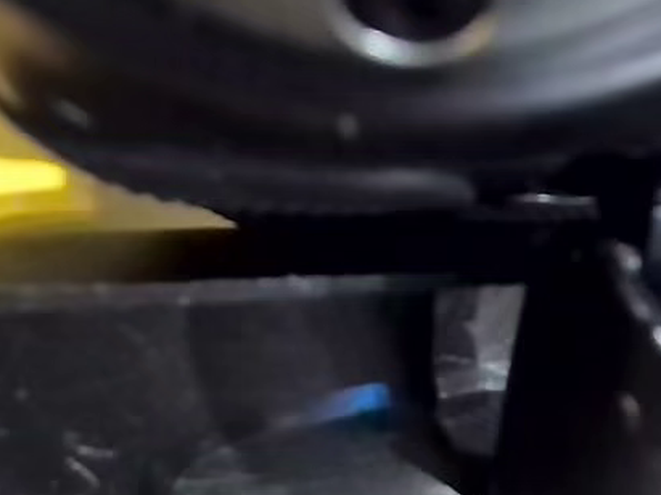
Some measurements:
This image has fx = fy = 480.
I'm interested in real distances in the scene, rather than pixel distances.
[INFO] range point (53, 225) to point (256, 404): 5.2 cm
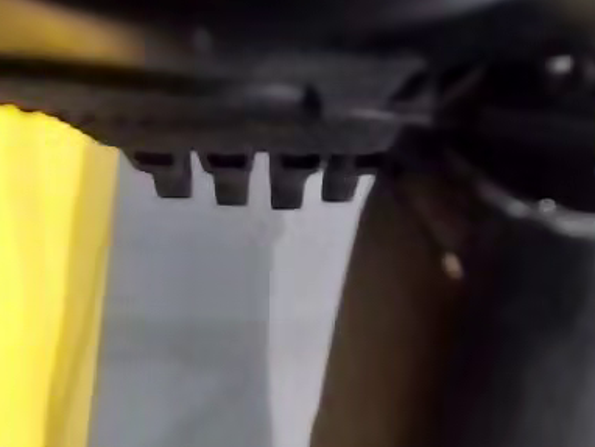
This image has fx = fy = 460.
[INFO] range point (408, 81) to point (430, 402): 3.3 cm
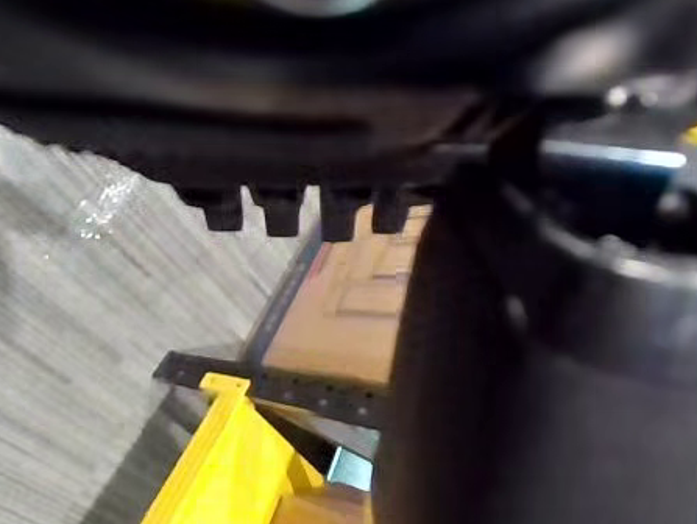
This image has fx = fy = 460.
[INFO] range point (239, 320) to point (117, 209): 35.1 cm
